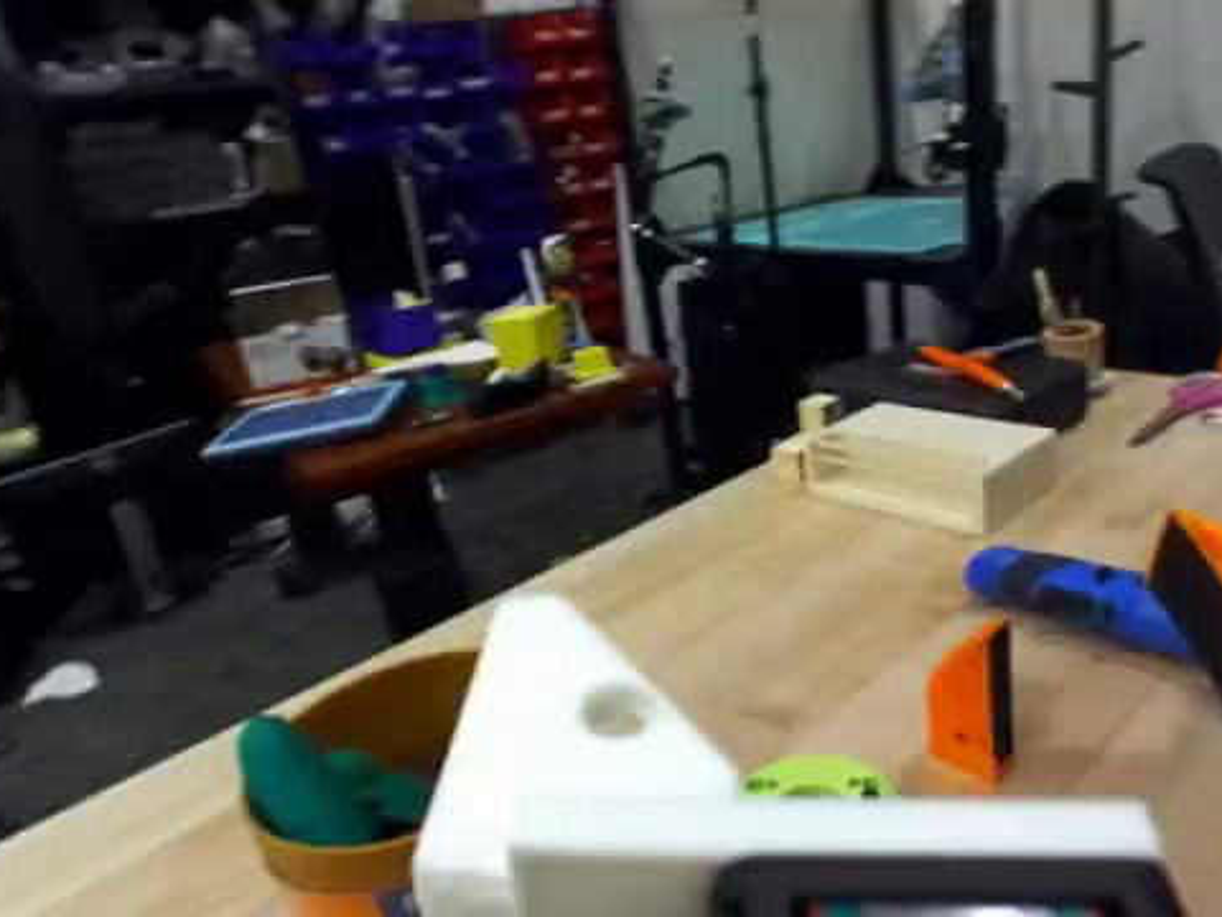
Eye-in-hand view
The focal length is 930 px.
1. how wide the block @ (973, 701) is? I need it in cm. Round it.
4 centimeters
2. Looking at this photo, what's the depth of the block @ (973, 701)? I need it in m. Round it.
0.46 meters
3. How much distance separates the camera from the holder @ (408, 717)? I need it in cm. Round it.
47 centimeters
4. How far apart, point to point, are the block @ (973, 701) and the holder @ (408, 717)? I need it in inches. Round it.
11 inches
